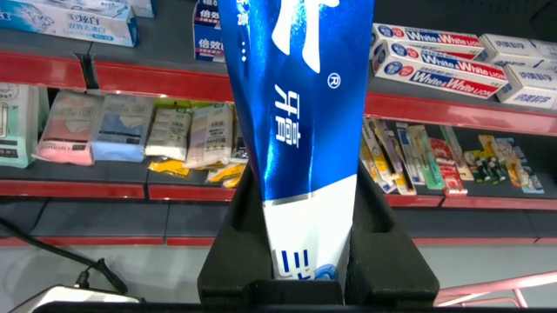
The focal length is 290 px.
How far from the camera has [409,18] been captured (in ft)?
1.895

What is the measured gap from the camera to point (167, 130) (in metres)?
0.756

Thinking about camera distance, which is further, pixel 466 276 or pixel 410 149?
pixel 466 276

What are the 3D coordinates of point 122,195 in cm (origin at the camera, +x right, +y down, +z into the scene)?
(-38.6, 8.8, 73.5)

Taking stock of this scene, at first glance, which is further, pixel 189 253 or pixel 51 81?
pixel 189 253

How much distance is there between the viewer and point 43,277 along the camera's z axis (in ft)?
3.359

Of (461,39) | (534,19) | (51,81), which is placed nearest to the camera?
(51,81)

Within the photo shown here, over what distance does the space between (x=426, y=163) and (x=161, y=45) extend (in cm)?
85.9

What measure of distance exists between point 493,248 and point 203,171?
146.9 cm

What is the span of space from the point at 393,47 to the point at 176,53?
317 millimetres

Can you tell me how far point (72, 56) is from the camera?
1.160ft

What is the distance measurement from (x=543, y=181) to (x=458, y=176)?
0.350m

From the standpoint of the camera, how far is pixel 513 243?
1.343 meters

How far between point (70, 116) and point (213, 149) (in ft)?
1.195

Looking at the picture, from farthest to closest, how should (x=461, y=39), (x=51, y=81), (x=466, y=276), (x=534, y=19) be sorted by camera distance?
(x=466, y=276) > (x=534, y=19) > (x=461, y=39) > (x=51, y=81)

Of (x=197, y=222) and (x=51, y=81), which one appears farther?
(x=197, y=222)

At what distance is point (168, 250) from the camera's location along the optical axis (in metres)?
1.116

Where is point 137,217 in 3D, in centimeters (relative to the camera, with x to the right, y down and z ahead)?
(-50.0, 21.1, 106.3)

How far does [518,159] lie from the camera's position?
1.017m

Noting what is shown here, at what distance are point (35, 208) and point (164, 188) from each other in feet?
2.061

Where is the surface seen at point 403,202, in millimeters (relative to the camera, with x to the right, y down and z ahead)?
(403, 128, 878)

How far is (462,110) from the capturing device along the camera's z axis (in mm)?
477

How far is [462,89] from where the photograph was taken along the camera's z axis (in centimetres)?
46.9
